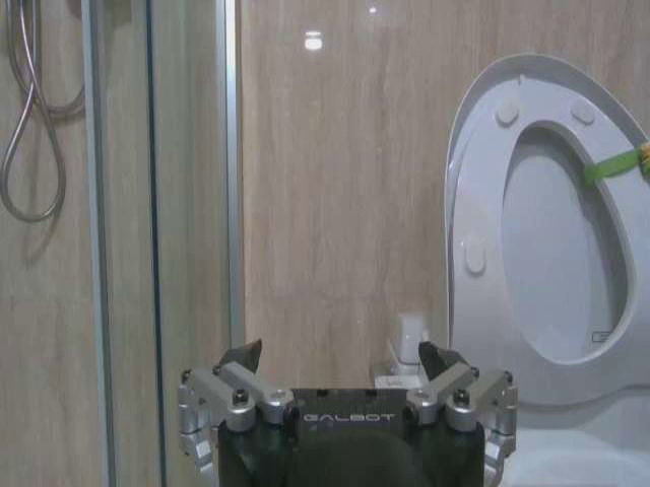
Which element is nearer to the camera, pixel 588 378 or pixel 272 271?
pixel 588 378

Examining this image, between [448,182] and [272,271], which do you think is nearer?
[448,182]

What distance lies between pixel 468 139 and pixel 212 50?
576mm

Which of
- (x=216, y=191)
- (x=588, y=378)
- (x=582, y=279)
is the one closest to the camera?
(x=588, y=378)

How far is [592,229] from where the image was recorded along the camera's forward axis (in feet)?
1.894

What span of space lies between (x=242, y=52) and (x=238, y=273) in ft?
1.323

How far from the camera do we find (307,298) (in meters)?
0.814

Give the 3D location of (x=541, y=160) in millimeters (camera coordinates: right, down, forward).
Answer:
(394, -118, 594)

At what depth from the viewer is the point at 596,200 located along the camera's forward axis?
1.875 feet

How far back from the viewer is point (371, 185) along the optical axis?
0.824m

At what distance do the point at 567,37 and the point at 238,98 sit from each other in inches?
32.82

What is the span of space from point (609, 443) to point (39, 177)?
121.0cm

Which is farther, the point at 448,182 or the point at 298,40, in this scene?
the point at 298,40

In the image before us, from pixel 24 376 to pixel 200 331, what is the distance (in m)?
0.510

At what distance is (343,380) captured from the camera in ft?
2.664

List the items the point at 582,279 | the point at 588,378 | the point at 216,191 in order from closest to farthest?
the point at 588,378 → the point at 582,279 → the point at 216,191

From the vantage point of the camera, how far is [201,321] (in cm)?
68.5

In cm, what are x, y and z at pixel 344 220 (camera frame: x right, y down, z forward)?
(4.8, -5.0, 82.0)

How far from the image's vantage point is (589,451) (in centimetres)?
48.4

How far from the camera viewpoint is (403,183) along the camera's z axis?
32.58 inches

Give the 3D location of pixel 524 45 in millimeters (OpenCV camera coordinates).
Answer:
(503, -383, 825)

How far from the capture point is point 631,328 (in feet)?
1.596

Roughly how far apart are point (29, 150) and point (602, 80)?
1425 millimetres
